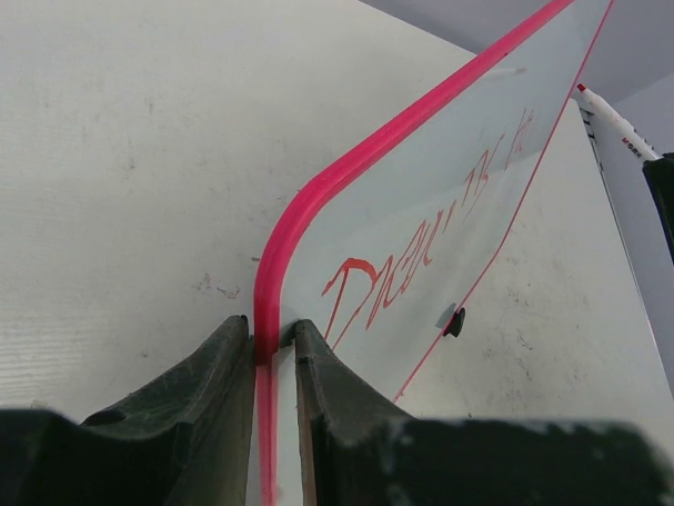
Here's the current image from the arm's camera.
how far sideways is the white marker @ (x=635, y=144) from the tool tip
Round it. right by 21 cm
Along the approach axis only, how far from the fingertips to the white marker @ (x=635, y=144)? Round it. 16 cm
